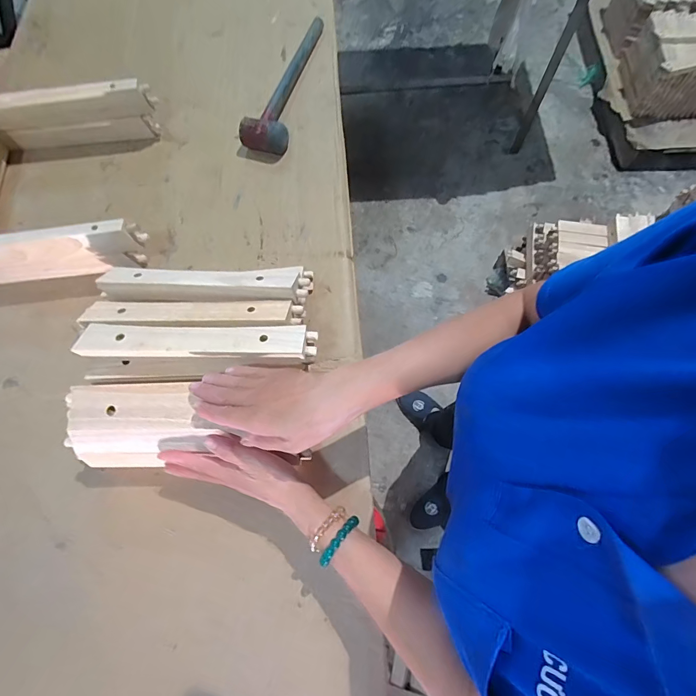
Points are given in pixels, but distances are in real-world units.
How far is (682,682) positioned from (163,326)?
0.460 m

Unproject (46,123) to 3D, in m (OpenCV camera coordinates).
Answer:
(-0.498, -0.371, 0.619)

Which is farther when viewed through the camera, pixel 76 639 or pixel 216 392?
pixel 76 639

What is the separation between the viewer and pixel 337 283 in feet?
1.802

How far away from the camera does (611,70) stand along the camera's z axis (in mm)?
1661

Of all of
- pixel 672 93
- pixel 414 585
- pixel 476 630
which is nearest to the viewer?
pixel 476 630

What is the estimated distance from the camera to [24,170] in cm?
63.3

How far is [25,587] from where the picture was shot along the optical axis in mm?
434

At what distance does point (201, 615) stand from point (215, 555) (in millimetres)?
60

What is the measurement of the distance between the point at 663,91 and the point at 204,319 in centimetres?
190.5

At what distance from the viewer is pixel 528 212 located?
4.935 ft

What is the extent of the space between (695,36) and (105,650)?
241.0 centimetres

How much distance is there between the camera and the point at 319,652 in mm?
401

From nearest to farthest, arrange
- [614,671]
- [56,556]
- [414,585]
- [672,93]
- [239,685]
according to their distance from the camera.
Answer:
[614,671] < [414,585] < [239,685] < [56,556] < [672,93]

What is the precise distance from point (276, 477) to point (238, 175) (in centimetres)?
48.9

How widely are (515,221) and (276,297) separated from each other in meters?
1.341

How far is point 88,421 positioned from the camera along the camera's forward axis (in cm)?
39.6

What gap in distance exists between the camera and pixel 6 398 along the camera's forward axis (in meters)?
0.515

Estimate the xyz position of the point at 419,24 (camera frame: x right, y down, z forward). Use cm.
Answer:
(33.8, -152.2, 176.4)

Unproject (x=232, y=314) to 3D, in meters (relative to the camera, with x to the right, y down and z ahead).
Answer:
(-0.135, -0.039, 0.439)

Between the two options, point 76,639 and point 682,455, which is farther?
point 76,639

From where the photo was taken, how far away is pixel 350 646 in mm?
407
